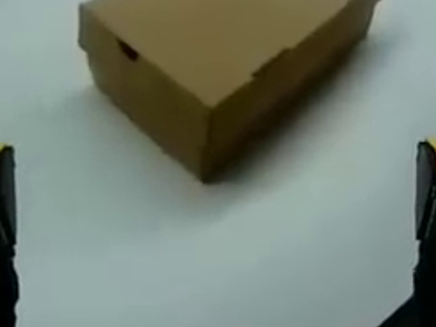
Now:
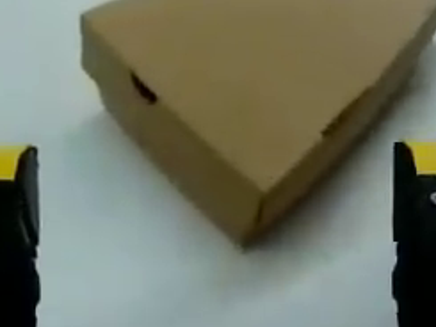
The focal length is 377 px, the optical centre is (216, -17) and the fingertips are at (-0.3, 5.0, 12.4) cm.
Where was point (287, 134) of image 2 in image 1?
[228, 74]
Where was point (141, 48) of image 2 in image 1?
[128, 24]
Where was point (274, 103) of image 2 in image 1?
[220, 56]
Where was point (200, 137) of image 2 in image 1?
[166, 77]
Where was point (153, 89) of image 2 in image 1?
[135, 49]
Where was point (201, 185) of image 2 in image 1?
[166, 127]
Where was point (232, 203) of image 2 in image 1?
[188, 132]
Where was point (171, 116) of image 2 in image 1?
[148, 66]
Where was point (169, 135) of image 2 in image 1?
[140, 83]
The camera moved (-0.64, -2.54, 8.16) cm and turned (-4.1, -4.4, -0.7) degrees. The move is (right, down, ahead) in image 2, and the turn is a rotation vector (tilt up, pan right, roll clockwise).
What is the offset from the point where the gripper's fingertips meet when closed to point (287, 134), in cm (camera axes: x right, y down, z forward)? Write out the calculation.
Match in image 1: (228, 74)
Lens distortion: too large to triangulate
Depth by eye ≈ 15.3 cm
Right of the camera ≈ 3.1 cm
Down from the camera ≈ 6.6 cm
Offset = (right, down, depth) - fingertips = (3.1, 6.6, 15.3) - (-0.3, 5.0, 12.4) = (3.4, 1.6, 2.9) cm
Would the fingertips close on that exact spot? no
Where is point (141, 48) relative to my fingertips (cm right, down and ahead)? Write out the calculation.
Match in image 1: (128, 24)
Lens distortion: small
Corrected for the turn = (128, 24) rotated by (4.1, 4.4, 0.7) degrees = (158, -4)
Disparity in y = -4 - 48 = -52 px
Pixels from centre = -4 - (-17) = 13 px
Depth = (focal length * move down - pixels from centre * move ahead) / disparity = (377 * (-2.54) - 13 * 8.16) / (-52) = (-957.58 - 106.08) / (-52) = -1063.66 / (-52) = 20.5 cm
Right of the camera = (x - centre x) * depth / focal length = (141 - 216) * 20.5 / 377 = -4.1 cm
Down from the camera = (y - centre y) * depth / focal length = (48 - (-17)) * 20.5 / 377 = 3.5 cm
Offset = (right, down, depth) - fingertips = (-4.1, 3.5, 20.5) - (-0.3, 5.0, 12.4) = (-3.8, -1.5, 8.1) cm
Would the fingertips close on that exact spot? no
